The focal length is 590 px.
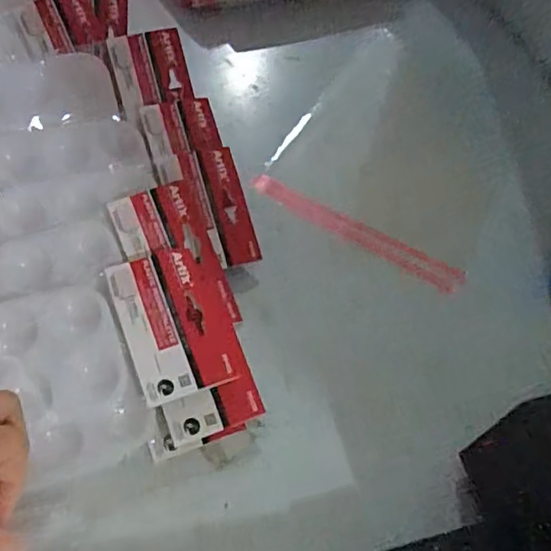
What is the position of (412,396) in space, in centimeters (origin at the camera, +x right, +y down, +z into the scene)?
(9.8, 8.7, 44.0)

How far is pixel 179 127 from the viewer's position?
0.482 m

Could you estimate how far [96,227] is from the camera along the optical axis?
1.366 ft

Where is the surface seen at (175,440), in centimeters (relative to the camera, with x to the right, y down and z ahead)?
(-6.4, 10.5, 37.7)

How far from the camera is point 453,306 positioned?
482 millimetres

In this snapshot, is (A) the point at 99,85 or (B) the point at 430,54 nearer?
(A) the point at 99,85

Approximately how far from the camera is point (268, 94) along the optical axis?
599mm

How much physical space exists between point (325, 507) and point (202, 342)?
0.130 metres

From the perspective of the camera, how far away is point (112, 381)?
36.7cm

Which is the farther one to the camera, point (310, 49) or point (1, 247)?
point (310, 49)

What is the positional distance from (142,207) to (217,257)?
0.069m

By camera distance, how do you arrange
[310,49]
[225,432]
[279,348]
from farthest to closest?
[310,49]
[279,348]
[225,432]

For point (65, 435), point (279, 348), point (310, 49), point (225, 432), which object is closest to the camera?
point (65, 435)

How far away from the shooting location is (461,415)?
16.95 inches

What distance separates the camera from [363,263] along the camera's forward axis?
1.597 ft

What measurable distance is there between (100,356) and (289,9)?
507 mm

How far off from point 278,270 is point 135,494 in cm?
19.8

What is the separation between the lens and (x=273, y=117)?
1.925 feet

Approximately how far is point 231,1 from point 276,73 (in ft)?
0.380

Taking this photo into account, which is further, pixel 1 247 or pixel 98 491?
pixel 1 247

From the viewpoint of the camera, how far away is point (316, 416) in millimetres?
423

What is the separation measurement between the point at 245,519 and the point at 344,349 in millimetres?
143

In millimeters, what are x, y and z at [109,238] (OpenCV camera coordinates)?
(-120, -27, 416)
